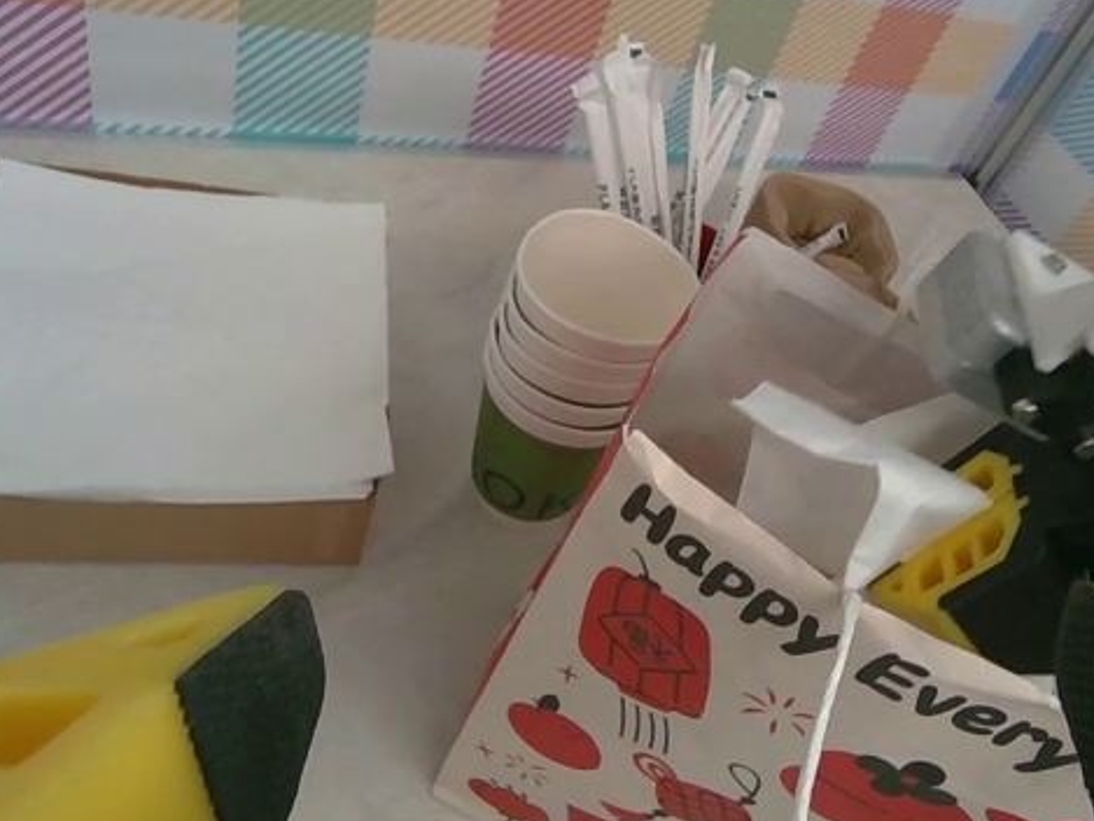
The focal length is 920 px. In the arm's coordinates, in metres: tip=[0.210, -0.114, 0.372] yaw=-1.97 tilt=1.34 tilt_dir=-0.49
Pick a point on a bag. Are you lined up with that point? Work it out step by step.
Bag: at (644, 710)
Where the gripper would land if it went straight down: below the image
Offset right in the image ≈ 0.060 m
Offset up in the image ≈ 0.086 m
Image right, in the arm's axes = (cos(yaw), sin(yaw)) = (cos(-1.97), sin(-1.97)) = (-0.389, -0.921)
Image up, in the arm's axes = (-sin(yaw), cos(yaw)) = (0.921, -0.389)
Move = offset right × image right + offset up × image up = 0.060 × (-0.389, -0.921) + 0.086 × (0.921, -0.389) = (0.056, -0.089) m
New position = tip + move = (0.210, -0.114) + (0.056, -0.089) = (0.266, -0.203) m
Distance to move = √(0.056² + (-0.089)²) = 0.105 m
Lined up (within 0.02 m)? 0.105 ≥ 0.02, so no
